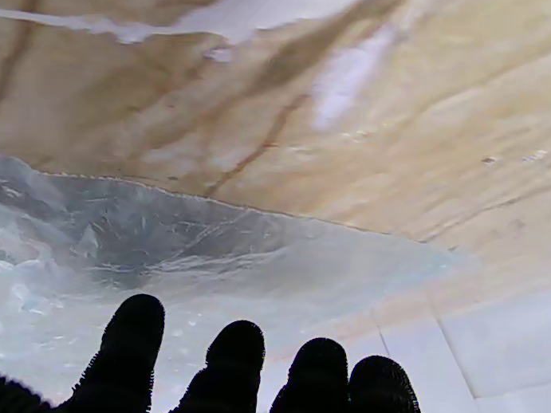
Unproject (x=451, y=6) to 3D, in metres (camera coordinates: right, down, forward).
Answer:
(0.034, -0.040, 0.095)

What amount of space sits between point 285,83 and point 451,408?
1.243 ft

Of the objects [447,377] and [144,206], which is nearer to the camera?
[144,206]

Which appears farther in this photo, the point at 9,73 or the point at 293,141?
the point at 293,141

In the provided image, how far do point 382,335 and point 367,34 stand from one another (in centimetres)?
37.5

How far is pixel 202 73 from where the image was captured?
90 mm

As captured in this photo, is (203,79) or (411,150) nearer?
(203,79)

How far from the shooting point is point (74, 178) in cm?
10.1

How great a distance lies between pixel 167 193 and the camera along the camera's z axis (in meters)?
0.119

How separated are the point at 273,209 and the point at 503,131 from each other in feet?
0.236

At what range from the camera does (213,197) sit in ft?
0.443

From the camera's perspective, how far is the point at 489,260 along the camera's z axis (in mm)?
274

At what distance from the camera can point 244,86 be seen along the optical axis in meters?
0.098

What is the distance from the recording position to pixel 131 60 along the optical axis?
8.2cm

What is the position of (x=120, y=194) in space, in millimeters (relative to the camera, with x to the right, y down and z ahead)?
(-42, -3, 112)

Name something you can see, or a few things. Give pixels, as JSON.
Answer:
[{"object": "film", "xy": [166, 253]}]

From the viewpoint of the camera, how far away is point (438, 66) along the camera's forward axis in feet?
0.363

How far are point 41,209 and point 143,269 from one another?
53mm
